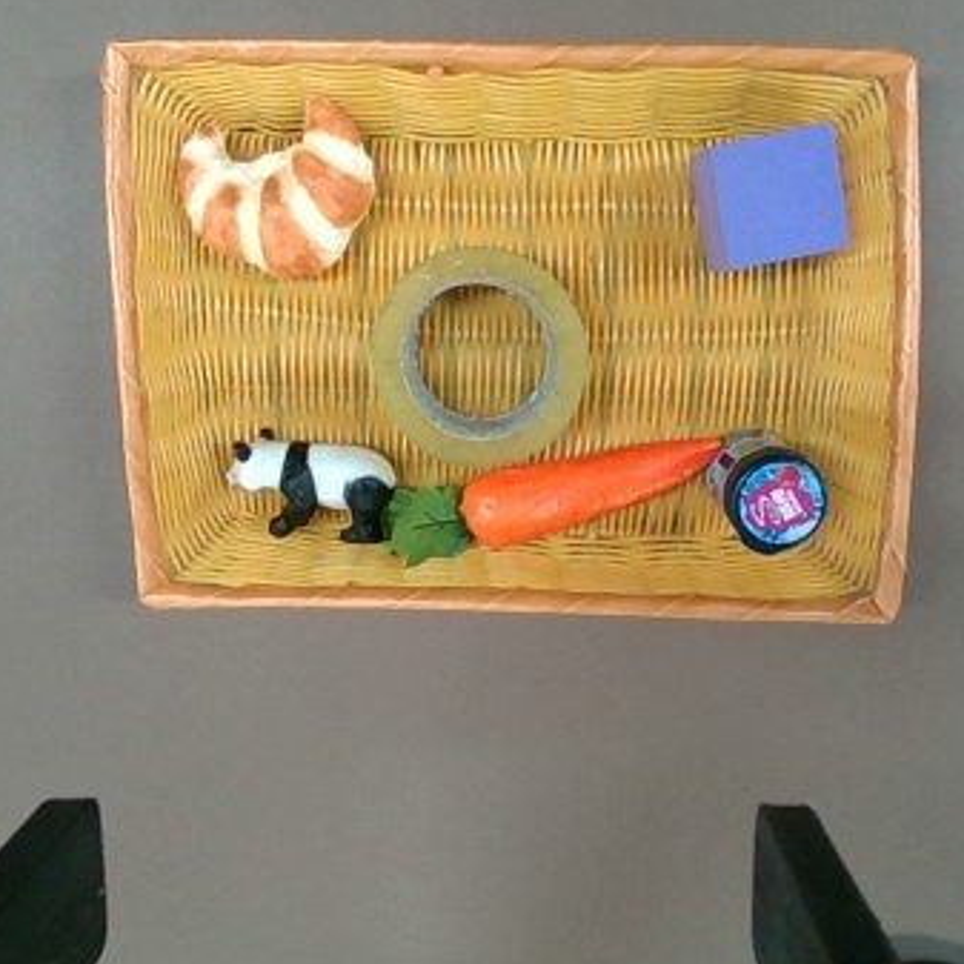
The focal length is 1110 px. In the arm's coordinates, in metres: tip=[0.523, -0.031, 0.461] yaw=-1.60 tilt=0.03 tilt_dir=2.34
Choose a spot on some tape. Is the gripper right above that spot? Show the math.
Tape: pixel (461, 439)
Where the gripper would land: (499, 477)
Offset right in the picture ≈ -0.019 m
Offset up in the picture ≈ 0.021 m
Picture right, in the arm's axes = (cos(yaw), sin(yaw)) = (cos(-1.60), sin(-1.60)) = (-0.029, -1.000)
Picture up, in the arm's axes = (-sin(yaw), cos(yaw)) = (1.000, -0.029)
Move = offset right * picture right + offset up * picture up = -0.019 * (-0.029, -1.000) + 0.021 * (1.000, -0.029) = (0.022, 0.018) m
Goal = tip + move = (0.523, -0.031) + (0.022, 0.018) = (0.545, -0.013) m
Length of the move = sqrt(0.022^2 + 0.018^2) = 0.028 m
Lined up (within 0.02 m)? 0.028 >= 0.02, so no
